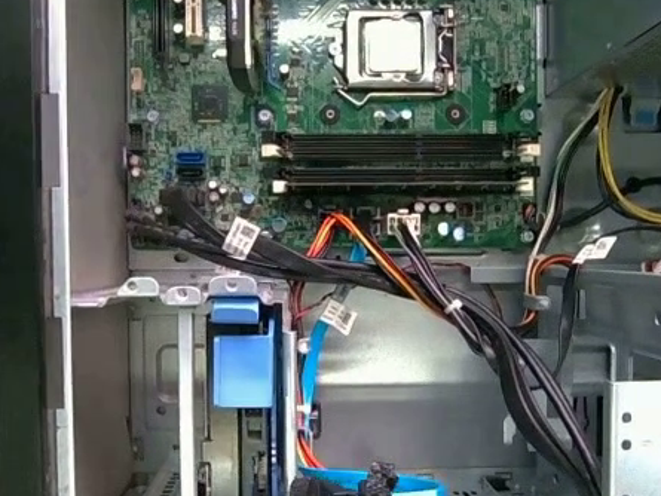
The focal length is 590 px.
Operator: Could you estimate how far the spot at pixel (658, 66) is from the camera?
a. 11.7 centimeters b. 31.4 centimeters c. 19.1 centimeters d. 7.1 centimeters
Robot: b. 31.4 centimeters
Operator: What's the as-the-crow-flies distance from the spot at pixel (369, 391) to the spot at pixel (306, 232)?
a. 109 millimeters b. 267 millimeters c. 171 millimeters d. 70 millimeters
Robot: a. 109 millimeters
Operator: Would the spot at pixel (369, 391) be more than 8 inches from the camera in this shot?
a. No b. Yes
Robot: b. Yes
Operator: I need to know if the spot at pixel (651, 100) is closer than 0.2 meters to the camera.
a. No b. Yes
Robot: a. No
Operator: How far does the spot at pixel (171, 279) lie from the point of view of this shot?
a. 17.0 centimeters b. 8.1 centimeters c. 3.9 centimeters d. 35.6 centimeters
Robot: d. 35.6 centimeters
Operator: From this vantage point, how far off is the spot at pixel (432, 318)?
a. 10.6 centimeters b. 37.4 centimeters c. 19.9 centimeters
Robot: b. 37.4 centimeters
